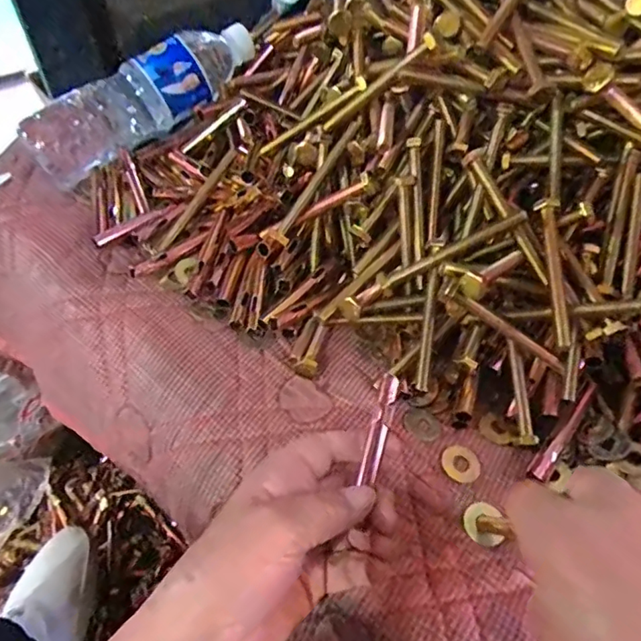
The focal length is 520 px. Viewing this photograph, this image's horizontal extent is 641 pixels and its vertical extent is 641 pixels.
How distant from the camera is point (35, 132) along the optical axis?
16.79 inches

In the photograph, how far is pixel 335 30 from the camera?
1.254 feet

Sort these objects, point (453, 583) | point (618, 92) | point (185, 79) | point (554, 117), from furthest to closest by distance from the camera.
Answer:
point (185, 79), point (554, 117), point (618, 92), point (453, 583)

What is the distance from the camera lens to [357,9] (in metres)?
0.38

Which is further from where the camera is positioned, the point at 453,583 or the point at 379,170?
the point at 379,170

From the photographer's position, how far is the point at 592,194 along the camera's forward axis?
1.199 feet

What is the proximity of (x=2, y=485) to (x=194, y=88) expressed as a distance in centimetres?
55.2

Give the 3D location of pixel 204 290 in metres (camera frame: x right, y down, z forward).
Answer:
(-0.088, -0.023, 0.395)

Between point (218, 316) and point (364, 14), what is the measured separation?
0.24 metres

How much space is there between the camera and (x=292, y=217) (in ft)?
1.25

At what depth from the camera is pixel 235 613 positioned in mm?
214

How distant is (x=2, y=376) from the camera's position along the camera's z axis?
62.9 cm

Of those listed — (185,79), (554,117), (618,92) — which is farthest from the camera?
(185,79)

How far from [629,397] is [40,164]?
496mm

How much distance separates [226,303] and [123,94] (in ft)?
0.74

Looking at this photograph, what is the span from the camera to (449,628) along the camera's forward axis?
10.29 inches

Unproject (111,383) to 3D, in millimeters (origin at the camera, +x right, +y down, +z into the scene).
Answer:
(-150, 45, 374)

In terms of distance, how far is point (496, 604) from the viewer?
0.27 meters

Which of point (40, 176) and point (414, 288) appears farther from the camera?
point (40, 176)

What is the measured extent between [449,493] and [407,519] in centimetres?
3.4

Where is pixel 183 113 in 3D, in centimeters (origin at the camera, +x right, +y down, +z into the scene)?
(-12.5, -18.9, 47.3)

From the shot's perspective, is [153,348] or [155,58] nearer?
[153,348]

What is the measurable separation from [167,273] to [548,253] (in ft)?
0.89
